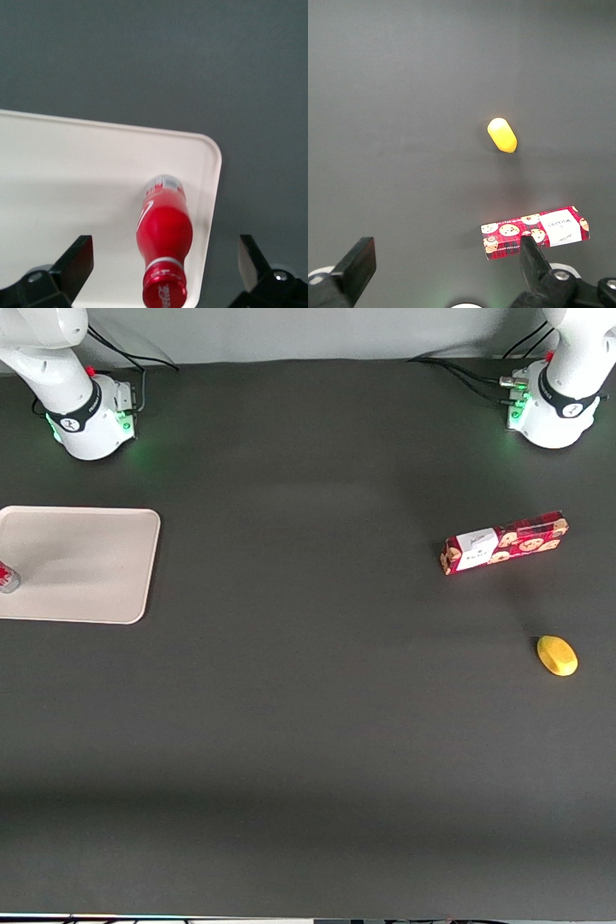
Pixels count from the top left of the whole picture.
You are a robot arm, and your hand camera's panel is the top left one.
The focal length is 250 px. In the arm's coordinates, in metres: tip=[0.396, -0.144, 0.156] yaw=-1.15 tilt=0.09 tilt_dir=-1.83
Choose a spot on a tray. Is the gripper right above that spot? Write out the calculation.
Tray: pixel (48, 186)
Going straight down, the gripper lands at: (162, 209)
Gap right in the image ≈ -0.137 m
Gap up in the image ≈ -0.008 m (measured parallel to the ground, though from here the point appears above the landing spot)
Image right, in the arm's axes = (cos(yaw), sin(yaw)) = (cos(-1.15), sin(-1.15)) = (0.408, -0.913)
Image up, in the arm's axes = (-sin(yaw), cos(yaw)) = (0.913, 0.408)
Move = gap right × image right + gap up × image up = -0.137 × (0.408, -0.913) + (-0.008) × (0.913, 0.408) = (-0.063, 0.122) m
Goal = tip + move = (0.396, -0.144) + (-0.063, 0.122) = (0.333, -0.022) m
Distance to move = √((-0.063)² + 0.122²) = 0.137 m
Lined up (within 0.02 m)? 0.137 ≥ 0.02, so no
